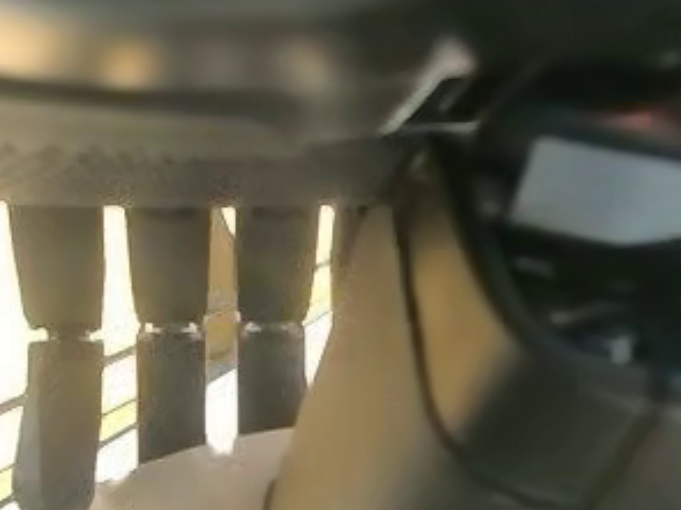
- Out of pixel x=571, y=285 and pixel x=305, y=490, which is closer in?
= pixel x=571, y=285
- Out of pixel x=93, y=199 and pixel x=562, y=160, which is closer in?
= pixel x=562, y=160
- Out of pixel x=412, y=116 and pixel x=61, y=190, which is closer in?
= pixel x=412, y=116
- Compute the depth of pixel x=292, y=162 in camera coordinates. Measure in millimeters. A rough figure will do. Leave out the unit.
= 73
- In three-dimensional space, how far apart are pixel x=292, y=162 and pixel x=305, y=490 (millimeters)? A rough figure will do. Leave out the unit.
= 37
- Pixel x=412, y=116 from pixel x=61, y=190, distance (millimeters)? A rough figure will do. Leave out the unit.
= 44
